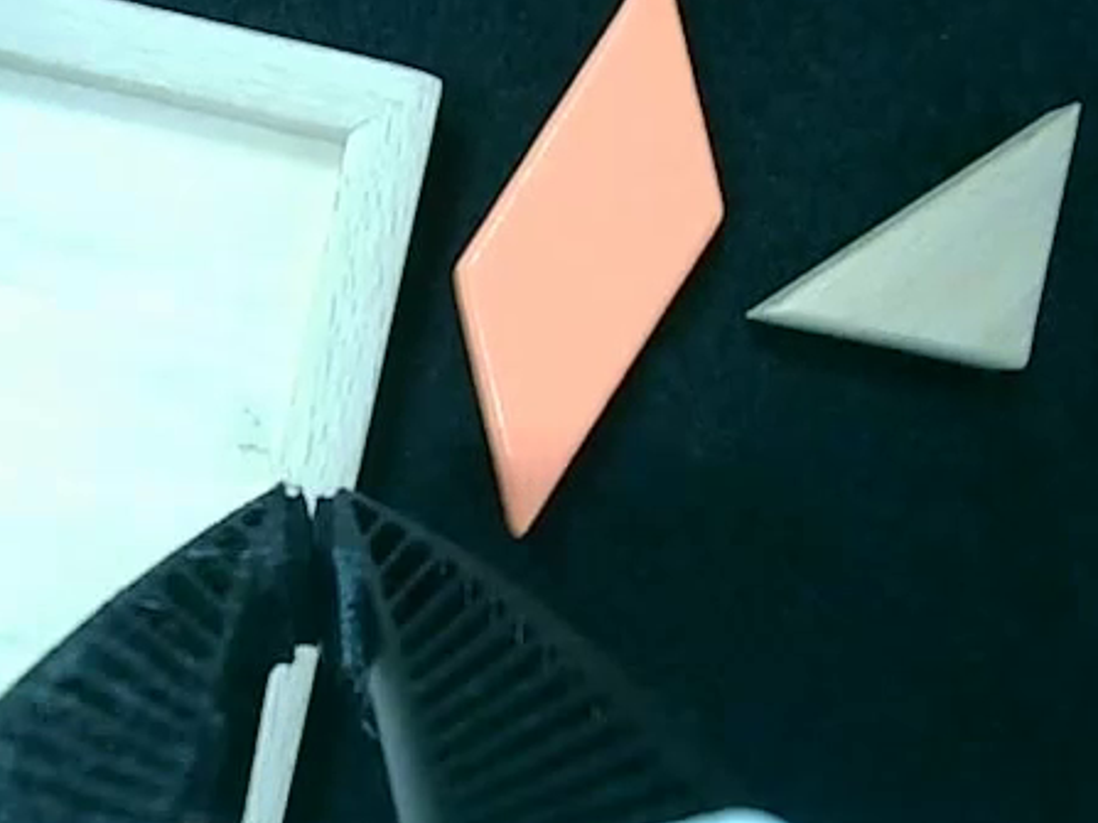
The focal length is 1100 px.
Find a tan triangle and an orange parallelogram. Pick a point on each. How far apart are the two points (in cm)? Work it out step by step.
Tan triangle: at (927, 266), depth ≈ 14.2 cm
Orange parallelogram: at (590, 241), depth ≈ 13.9 cm
Offset in the image plane ≈ 4.4 cm
Depth offset = 14.2 - 13.9 = 0.3 cm
Total distance = sqrt(offset in the image plane^2 + depth offset^2) = sqrt(4.4^2 + 0.3^2) = 4.4 cm
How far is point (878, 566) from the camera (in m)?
0.149
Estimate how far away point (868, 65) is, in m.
0.150
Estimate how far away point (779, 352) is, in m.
0.149
